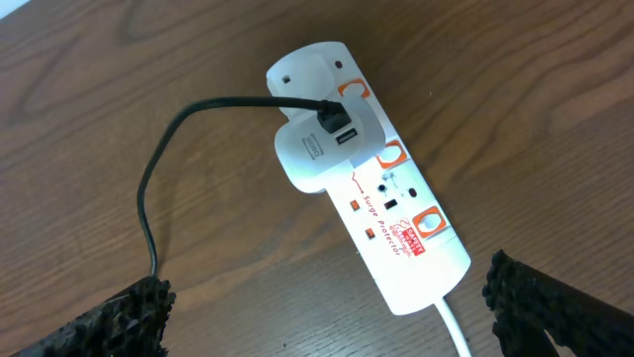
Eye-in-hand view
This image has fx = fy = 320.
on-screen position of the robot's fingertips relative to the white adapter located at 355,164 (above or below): Below.
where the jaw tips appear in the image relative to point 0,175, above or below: Below.
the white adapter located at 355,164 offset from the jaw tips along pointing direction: 0.11 m.
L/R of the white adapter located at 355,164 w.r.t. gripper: Right.
